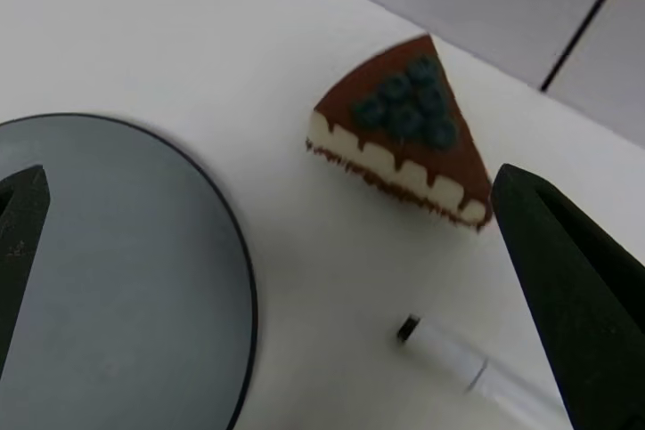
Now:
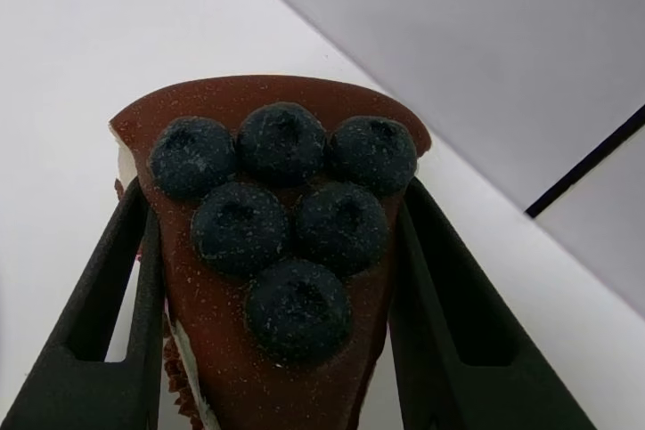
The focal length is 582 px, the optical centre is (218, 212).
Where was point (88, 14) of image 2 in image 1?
[213, 33]
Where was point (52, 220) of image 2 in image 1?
[236, 169]
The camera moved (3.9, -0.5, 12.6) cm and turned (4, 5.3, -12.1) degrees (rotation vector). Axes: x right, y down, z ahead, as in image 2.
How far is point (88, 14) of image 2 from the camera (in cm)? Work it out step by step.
Match in image 1: (213, 33)
Lens distortion: small
With the camera's turn undone = (213, 33) rotated by (-4, -5.3, 12.1) degrees = (193, 73)
Shift in x = 193 - 88 = 105 px
Pixels from centre = 193 - 218 = -25 px
Depth = (focal length * move right - pixels from centre * move ahead) / shift = (582 * 3.9 - (-25) * 12.6) / 105 = (2269.8 - (-315)) / 105 = 2584.8 / 105 = 24.6 cm
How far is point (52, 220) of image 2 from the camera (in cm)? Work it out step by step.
Match in image 1: (236, 169)
Lens distortion: small
With the camera's turn undone = (236, 169) rotated by (-4, -5.3, 12.1) degrees = (187, 208)
Shift in x = 187 - 52 = 135 px
Pixels from centre = 187 - 218 = -31 px
Depth = (focal length * move right - pixels from centre * move ahead) / shift = (582 * 3.9 - (-31) * 12.6) / 135 = (2269.8 - (-390.6)) / 135 = 2660.4 / 135 = 19.7 cm
